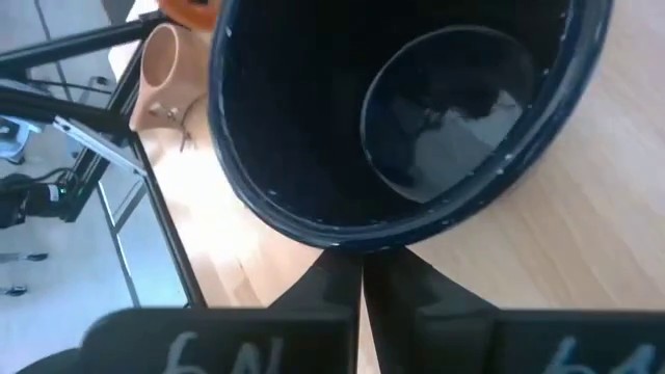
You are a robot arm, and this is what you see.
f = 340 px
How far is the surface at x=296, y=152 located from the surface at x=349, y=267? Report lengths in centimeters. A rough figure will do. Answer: Around 7 cm.
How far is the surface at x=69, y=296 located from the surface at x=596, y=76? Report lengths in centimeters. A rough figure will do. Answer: Around 364 cm.
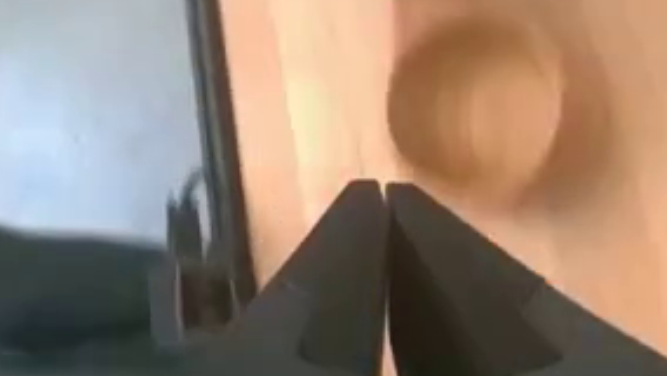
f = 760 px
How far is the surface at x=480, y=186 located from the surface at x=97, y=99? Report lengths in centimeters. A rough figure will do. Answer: Around 184 cm.
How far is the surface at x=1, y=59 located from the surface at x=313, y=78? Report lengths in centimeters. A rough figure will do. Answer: Around 223 cm.
